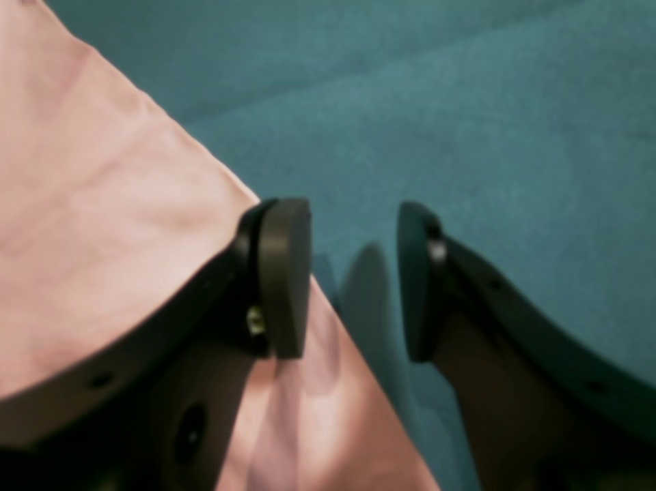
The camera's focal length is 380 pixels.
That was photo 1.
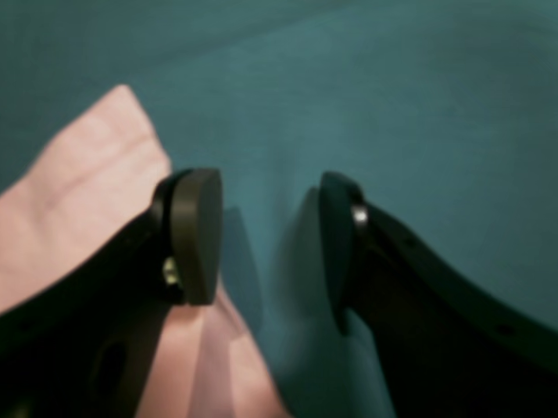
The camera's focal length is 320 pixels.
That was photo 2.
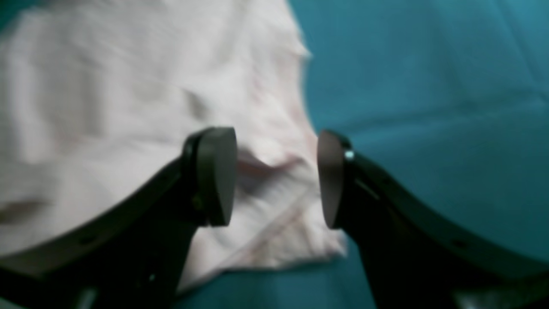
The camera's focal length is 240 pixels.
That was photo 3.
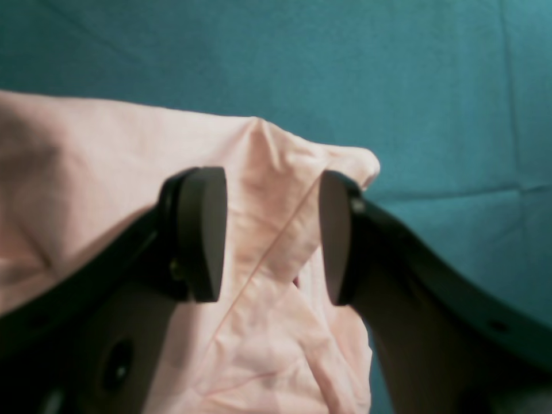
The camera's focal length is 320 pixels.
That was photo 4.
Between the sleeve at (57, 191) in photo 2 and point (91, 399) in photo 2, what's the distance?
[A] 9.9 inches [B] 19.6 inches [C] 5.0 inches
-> C
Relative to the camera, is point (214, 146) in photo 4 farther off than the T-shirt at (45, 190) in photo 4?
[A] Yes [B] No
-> A
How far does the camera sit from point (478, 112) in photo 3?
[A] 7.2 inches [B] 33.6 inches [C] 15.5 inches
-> A
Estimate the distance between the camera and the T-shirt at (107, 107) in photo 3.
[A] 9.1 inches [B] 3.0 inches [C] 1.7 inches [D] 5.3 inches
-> A
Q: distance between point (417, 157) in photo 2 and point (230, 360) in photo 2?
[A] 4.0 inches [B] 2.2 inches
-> A
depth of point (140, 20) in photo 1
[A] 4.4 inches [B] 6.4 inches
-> B
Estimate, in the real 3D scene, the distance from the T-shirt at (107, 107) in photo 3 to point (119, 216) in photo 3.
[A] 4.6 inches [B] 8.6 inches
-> B
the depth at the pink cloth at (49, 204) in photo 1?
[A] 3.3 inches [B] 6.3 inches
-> B
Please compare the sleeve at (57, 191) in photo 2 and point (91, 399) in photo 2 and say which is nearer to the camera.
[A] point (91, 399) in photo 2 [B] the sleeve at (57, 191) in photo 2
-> A
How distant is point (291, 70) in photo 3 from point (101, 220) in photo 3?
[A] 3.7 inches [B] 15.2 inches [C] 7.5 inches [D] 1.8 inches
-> C
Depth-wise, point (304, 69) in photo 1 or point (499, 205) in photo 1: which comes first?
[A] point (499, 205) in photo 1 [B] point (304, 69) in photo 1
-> A
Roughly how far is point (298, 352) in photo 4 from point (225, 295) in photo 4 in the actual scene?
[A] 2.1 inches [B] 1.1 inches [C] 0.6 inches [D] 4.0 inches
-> A
